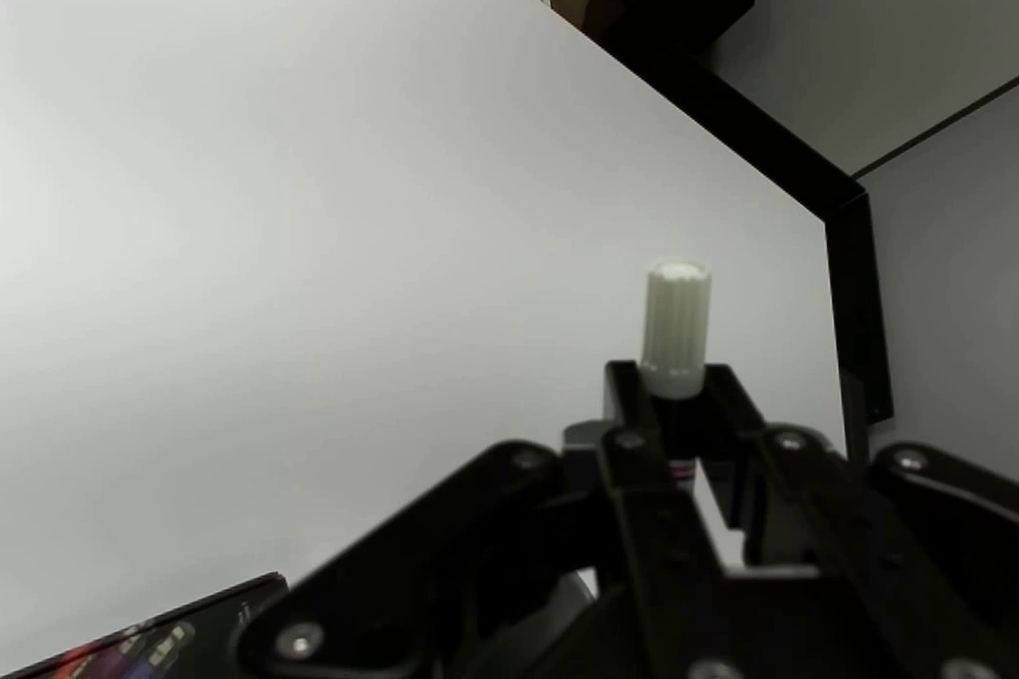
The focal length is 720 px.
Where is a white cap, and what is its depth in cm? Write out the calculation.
Position in the image: (677, 310)
Edges: (669, 399), (680, 262)
Span in the image = sqrt((680 - 669)**2 + (399 - 262)**2) = 137 px
Actual span ~ 3.2 cm
Depth = focal length * actual span / span in the image = 720 * 3.2 / 137 = 16.8 cm
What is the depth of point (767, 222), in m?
0.792
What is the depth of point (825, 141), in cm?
140.4
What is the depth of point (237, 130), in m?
0.434
